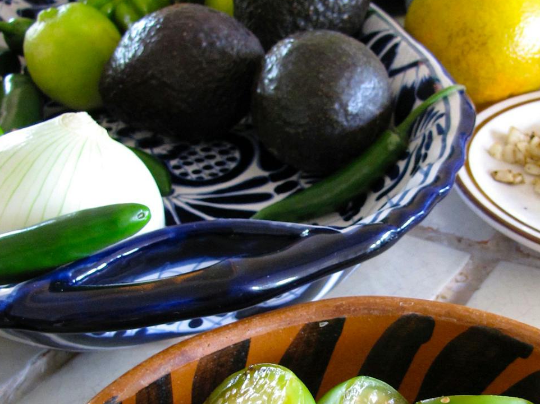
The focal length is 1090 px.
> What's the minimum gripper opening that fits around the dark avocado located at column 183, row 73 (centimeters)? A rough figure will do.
7 cm
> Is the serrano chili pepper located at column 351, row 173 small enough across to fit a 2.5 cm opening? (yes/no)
yes
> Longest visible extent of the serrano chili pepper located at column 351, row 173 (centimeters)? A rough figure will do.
12 cm
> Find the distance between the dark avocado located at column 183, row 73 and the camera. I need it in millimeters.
536 mm
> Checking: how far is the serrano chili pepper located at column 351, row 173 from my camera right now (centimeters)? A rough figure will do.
51 cm
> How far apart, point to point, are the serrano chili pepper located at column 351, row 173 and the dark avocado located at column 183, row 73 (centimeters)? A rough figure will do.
10 cm
